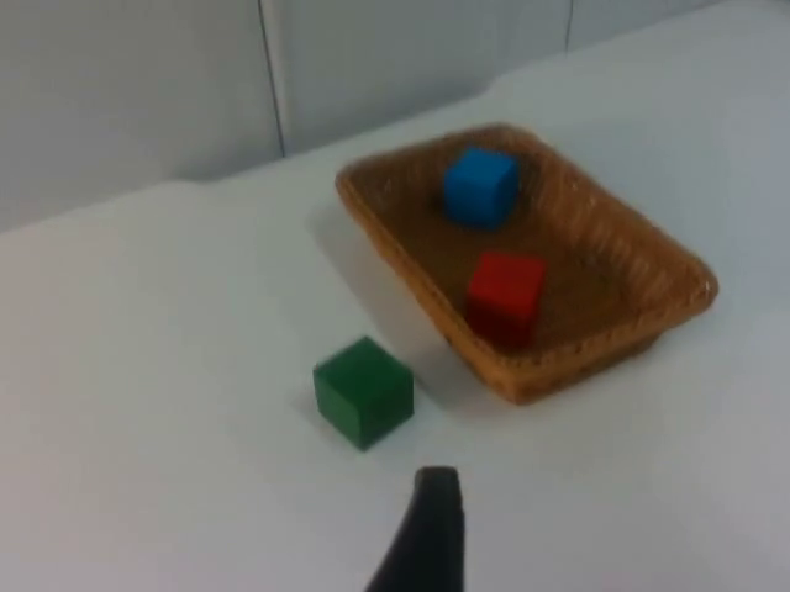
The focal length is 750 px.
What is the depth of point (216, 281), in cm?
65.5
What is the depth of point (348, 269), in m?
0.67
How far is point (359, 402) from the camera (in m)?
0.49
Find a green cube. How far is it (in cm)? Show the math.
Position in the image: (361, 390)
Edges: (326, 419), (401, 363)
Span in pixels = sqrt((401 - 326)^2 + (419 - 363)^2) = 94 px
Actual span: about 6.8 cm
Depth = focal length * actual span / span in pixels = 750 * 6.8 / 94 = 54.3 cm
